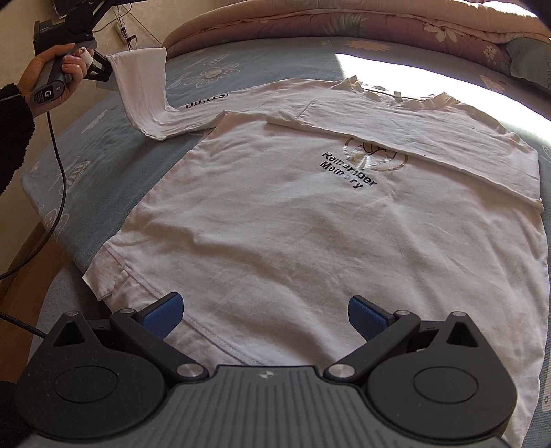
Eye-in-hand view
hey which is further back, the white long-sleeved shirt located at (310,234) or the hem located at (220,338)
=> white long-sleeved shirt
Please report the distance between the lens and the surface at (379,297). Give it in millimetres. Leave out the unit.
=> 176
Does the surface at (298,107) sit beyond the 900 millimetres mark from the camera? (Y/N)
=> N
what depth is the surface at (360,234) at
Give it in millimetres. Leave out the unit.
=> 210
camera-to-surface at (376,38) minus camera-to-surface at (428,113) in millimetres? Leave out the unit.
=> 327
At what distance from the camera does the surface at (230,175) appear in millimetres? Leave out the unit.
=> 298
How far off is the surface at (250,88) from whoever took this picture in millimetres? Leave out the unit.
=> 452
What's the length of the vector from the surface at (298,107) to the hem located at (220,338) in millimetres? Leave out the unit.
=> 340
